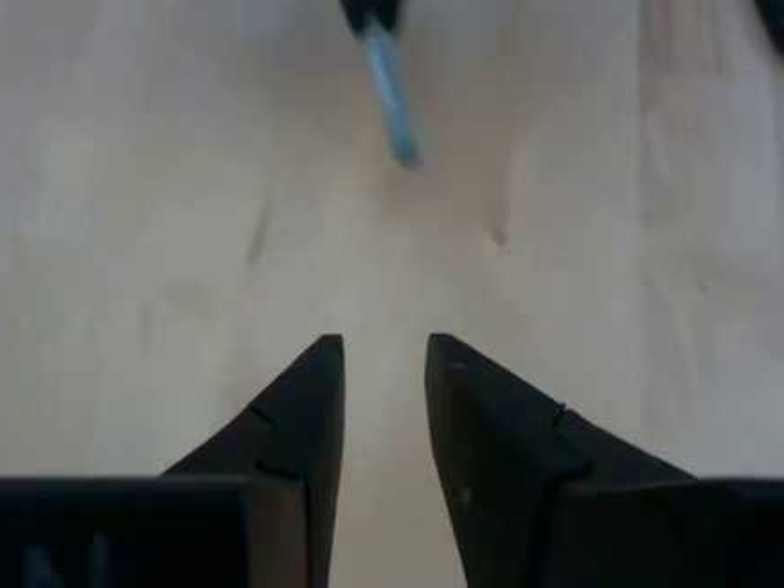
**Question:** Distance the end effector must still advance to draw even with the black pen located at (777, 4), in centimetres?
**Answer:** 14.7 cm.

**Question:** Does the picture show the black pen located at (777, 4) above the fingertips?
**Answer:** Yes.

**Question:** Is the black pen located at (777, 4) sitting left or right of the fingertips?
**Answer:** Right.

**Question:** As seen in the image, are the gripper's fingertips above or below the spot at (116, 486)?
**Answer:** Above.

